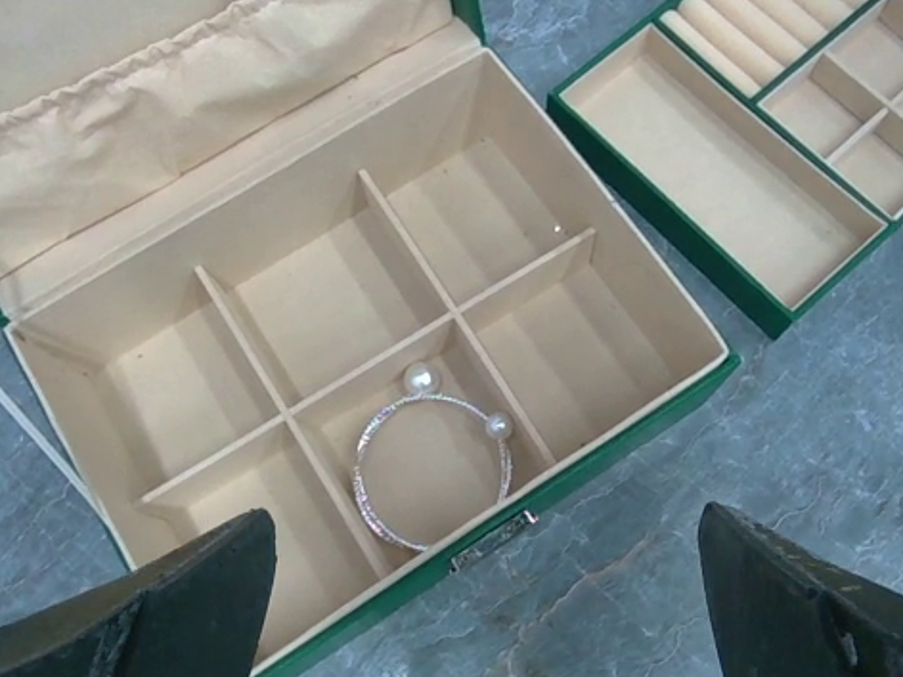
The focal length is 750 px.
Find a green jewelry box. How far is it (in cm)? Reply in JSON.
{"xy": [297, 201], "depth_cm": 32.1}
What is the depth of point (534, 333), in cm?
33.9
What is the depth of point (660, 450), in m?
0.330
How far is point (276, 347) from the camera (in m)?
0.340
